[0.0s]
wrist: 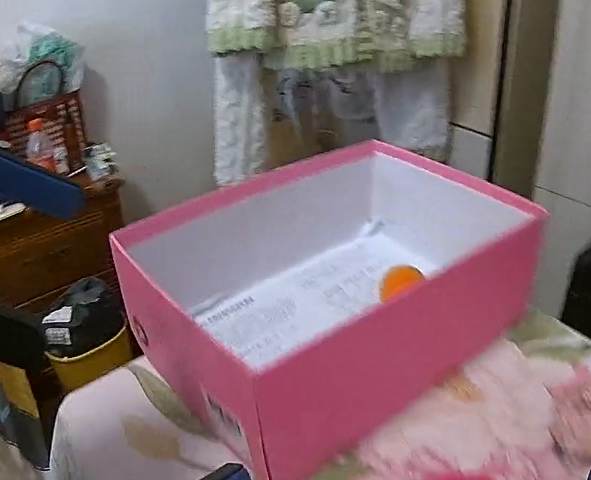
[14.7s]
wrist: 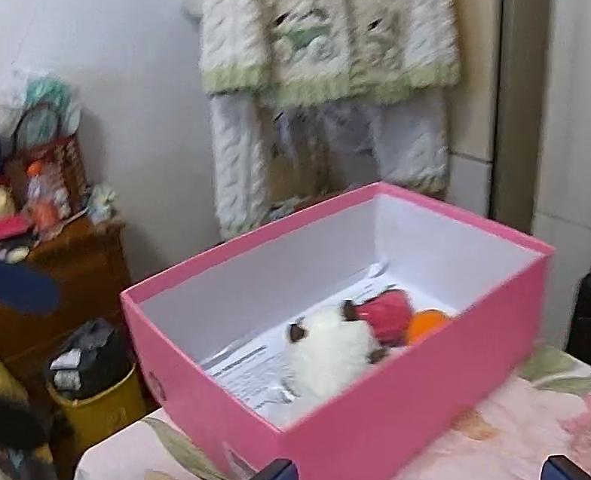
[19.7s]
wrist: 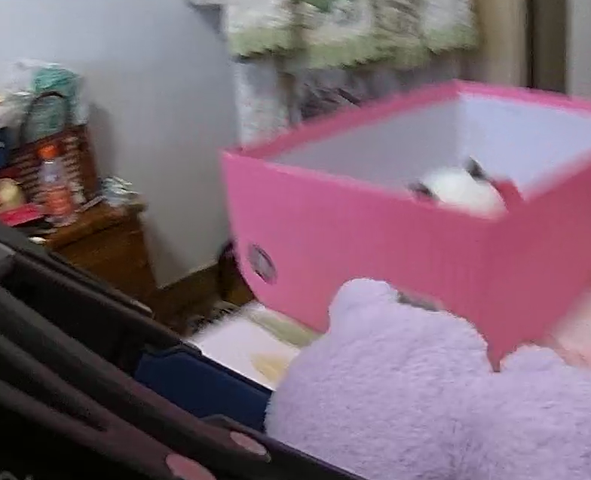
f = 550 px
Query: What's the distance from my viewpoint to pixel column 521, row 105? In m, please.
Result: 0.49 m
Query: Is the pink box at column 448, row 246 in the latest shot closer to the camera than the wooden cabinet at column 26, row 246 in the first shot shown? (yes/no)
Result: yes
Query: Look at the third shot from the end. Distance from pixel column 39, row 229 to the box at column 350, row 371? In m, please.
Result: 1.08 m
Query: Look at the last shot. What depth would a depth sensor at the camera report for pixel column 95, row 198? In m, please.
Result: 1.26 m
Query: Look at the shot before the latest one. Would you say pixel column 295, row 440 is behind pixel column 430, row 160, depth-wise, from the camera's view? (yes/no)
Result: no
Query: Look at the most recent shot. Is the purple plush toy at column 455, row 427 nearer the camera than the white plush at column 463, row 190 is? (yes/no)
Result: yes
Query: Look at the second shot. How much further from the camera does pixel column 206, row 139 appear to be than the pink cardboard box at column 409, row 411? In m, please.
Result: 1.38 m
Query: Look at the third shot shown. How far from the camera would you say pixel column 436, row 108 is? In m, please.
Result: 0.51 m
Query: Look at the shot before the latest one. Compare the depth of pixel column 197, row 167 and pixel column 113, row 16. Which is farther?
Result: pixel column 197, row 167
